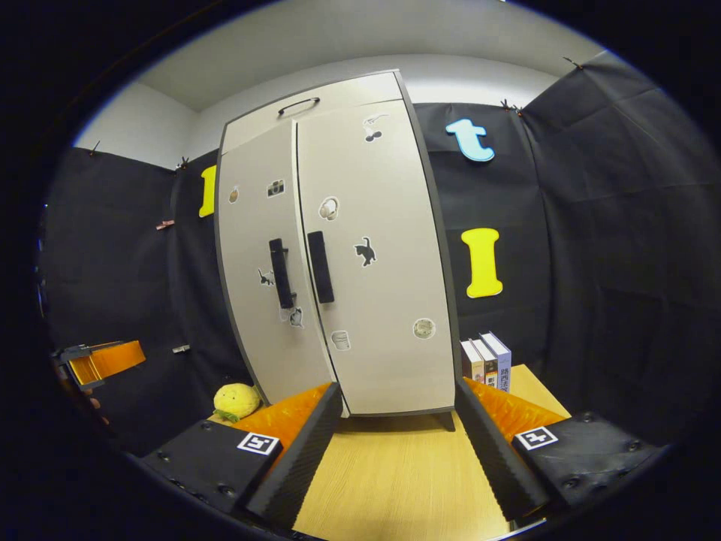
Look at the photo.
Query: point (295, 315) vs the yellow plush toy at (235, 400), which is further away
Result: The yellow plush toy at (235, 400), it's more distant.
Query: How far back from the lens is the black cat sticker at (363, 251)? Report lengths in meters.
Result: The depth is 0.443 m.
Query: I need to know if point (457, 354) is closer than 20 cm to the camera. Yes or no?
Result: no
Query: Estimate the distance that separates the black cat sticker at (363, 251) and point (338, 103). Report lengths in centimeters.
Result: Close to 41.8 cm.
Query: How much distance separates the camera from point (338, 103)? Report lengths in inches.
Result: It's roughly 17.3 in from the lens.
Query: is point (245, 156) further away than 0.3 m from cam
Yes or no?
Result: yes
